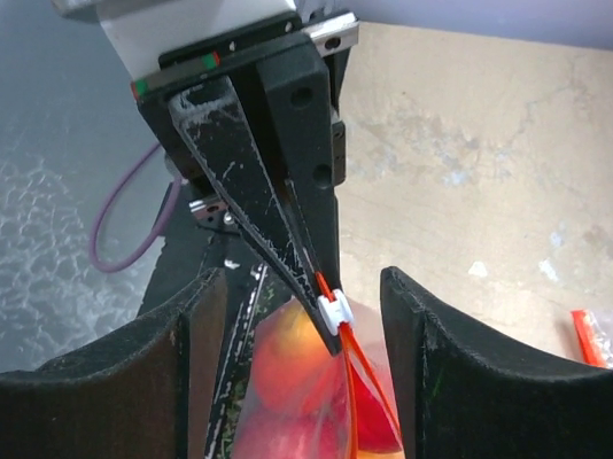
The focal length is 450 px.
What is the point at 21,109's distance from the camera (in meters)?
0.57

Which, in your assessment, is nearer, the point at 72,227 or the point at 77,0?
the point at 77,0

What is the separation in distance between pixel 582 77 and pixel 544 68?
0.05 meters

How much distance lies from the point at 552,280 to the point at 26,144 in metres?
0.61

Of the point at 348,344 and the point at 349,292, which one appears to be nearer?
the point at 348,344

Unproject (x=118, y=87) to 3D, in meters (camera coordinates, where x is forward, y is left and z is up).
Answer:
(0.576, 0.242, 0.183)

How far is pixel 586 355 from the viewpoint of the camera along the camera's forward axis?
1.327 ft

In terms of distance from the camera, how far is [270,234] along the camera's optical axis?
171 mm

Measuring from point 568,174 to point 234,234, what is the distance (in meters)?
0.38

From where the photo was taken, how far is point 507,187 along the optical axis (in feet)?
1.63

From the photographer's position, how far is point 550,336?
0.42m

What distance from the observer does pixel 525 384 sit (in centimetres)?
5.0

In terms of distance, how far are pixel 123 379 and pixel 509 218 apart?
1.578 ft

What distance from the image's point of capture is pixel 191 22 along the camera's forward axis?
0.449 ft

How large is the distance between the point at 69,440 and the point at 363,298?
0.40 metres

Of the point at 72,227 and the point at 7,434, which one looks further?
the point at 72,227

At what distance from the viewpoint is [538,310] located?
435 millimetres

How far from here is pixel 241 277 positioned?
46.0 centimetres

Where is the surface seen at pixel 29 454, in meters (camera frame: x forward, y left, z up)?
(0.049, 0.030, -0.025)

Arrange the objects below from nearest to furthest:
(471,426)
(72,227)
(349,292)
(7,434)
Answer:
(7,434) < (471,426) < (349,292) < (72,227)

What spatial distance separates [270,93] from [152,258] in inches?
14.57

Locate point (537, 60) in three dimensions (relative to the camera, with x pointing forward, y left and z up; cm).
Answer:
(57.5, -29.9, 21.9)

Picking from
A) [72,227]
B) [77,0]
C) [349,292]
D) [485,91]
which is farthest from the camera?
[485,91]
